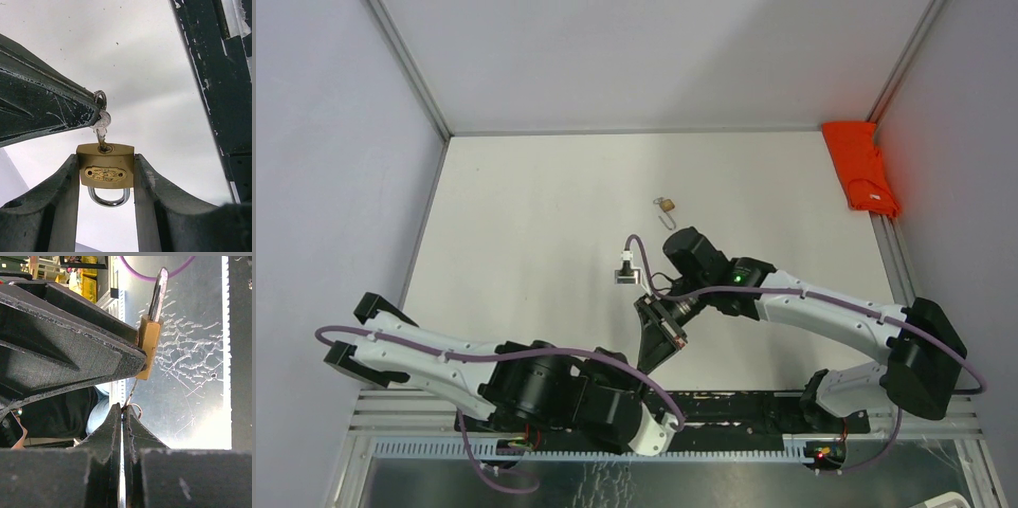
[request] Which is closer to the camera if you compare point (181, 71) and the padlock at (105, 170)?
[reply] Of point (181, 71) and the padlock at (105, 170), the one in front from the camera's view is the padlock at (105, 170).
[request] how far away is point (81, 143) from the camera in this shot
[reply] In this image, the depth of point (81, 143) is roughly 51.3 cm.
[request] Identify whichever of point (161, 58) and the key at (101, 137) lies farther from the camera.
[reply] Of point (161, 58) and the key at (101, 137), the more distant from the viewpoint is point (161, 58).
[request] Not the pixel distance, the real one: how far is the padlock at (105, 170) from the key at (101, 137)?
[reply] Between the padlock at (105, 170) and the key at (101, 137), the distance is 2.0 cm.
